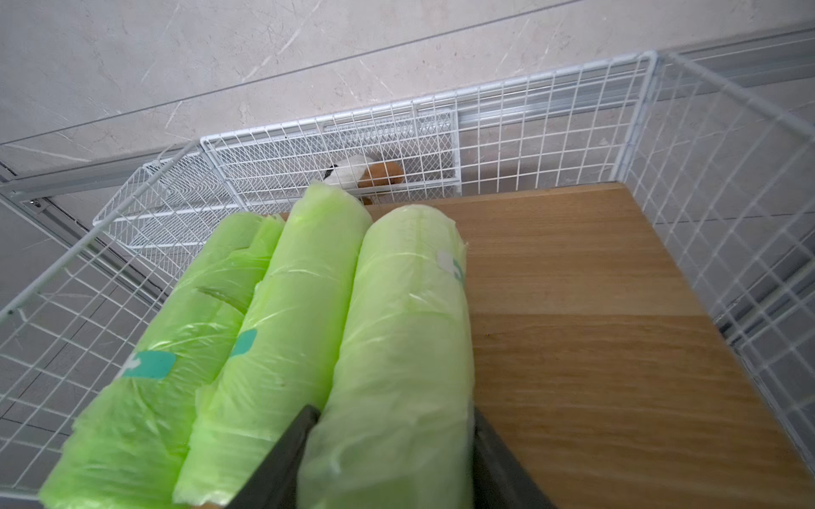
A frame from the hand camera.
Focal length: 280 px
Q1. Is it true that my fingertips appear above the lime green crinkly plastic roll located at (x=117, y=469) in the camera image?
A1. yes

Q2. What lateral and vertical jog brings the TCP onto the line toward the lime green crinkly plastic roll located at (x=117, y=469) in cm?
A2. left 9; down 1

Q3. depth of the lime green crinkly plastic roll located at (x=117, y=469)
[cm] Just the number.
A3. 9

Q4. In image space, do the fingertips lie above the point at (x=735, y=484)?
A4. yes

